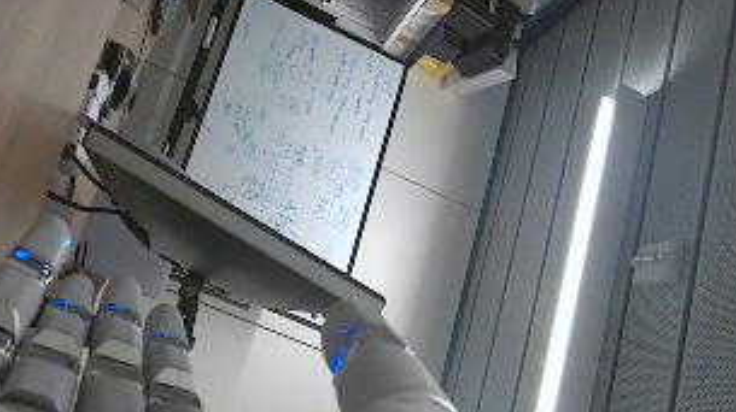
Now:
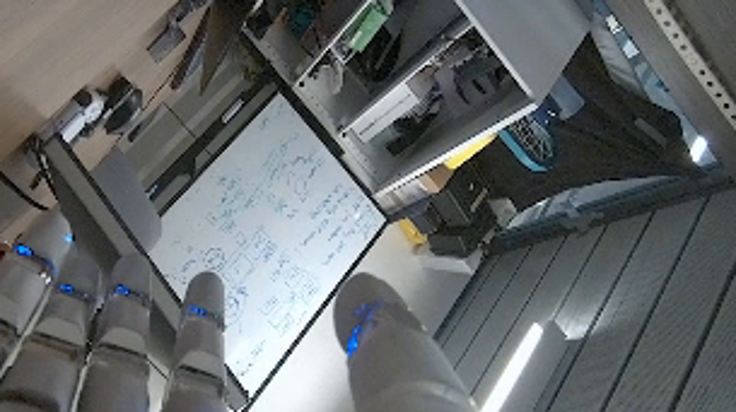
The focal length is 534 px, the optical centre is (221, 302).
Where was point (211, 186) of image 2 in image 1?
[219, 119]
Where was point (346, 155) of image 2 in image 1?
[339, 20]
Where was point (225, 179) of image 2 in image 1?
[230, 105]
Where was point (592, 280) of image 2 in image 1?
[650, 22]
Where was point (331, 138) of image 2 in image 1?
[318, 10]
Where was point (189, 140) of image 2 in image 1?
[179, 84]
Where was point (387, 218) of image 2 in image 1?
[404, 63]
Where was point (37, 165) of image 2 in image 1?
[73, 166]
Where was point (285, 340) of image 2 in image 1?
[350, 233]
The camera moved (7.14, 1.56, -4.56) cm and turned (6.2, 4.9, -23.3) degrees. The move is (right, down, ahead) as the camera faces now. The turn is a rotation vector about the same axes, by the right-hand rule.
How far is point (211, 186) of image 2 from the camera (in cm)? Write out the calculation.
Same point in image 1: (219, 119)
Lens distortion: small, but non-square pixels can throw off triangulation
Depth by eye ~ 211.5 cm
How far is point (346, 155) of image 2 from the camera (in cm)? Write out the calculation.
Same point in image 1: (339, 20)
Lens distortion: small, but non-square pixels can throw off triangulation
Depth by eye ~ 232.1 cm
